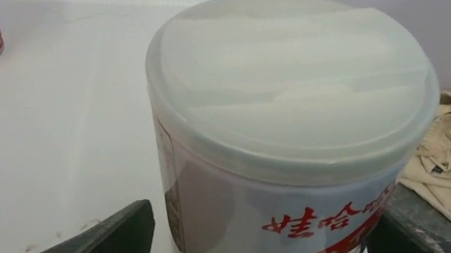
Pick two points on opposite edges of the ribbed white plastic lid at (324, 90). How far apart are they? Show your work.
Actual span ~ 6.3 cm
Edge pixels: (148, 81), (438, 97)
Span in pixels = sqrt((438 - 148)**2 + (97 - 81)**2) = 290 px
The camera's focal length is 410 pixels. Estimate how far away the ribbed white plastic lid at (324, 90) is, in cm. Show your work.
Depth = focal length * actual span / span in pixels = 410 * 6.3 / 290 = 8.9 cm
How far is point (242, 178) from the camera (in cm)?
7.8
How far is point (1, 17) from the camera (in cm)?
29.0
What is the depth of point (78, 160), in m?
0.215
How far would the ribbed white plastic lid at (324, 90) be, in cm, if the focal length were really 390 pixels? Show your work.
Depth = focal length * actual span / span in pixels = 390 * 6.3 / 290 = 8.5 cm
